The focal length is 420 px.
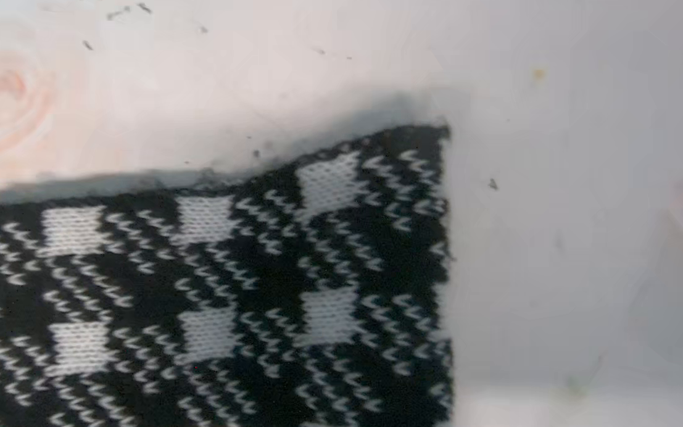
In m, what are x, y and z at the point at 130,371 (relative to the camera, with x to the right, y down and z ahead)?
(-0.073, 0.051, 0.130)

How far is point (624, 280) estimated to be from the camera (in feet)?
0.61

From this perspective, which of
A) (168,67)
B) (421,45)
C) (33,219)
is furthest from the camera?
(421,45)

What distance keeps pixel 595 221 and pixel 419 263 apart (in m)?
0.09

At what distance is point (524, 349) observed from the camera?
17.3 centimetres

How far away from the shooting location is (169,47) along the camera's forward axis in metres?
0.16

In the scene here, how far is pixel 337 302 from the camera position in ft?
0.46

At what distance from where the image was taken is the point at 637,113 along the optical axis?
19.7cm

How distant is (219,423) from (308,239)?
0.220 feet

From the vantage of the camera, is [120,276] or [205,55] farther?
[205,55]

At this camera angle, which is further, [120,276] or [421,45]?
[421,45]

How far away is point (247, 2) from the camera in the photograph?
16.8cm

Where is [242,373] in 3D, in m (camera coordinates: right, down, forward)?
(-0.035, 0.052, 0.139)

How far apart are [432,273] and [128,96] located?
128mm

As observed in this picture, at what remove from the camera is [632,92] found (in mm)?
198

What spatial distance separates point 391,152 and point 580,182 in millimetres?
91

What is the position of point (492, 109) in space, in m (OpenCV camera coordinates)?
(0.057, -0.038, 0.184)

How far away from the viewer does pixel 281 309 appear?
0.14 m

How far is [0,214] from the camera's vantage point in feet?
0.41

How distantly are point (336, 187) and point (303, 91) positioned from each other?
4.9cm

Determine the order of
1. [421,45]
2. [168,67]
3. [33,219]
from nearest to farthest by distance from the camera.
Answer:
[33,219]
[168,67]
[421,45]

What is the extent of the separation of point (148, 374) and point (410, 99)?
5.49 inches

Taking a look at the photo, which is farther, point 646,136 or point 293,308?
point 646,136
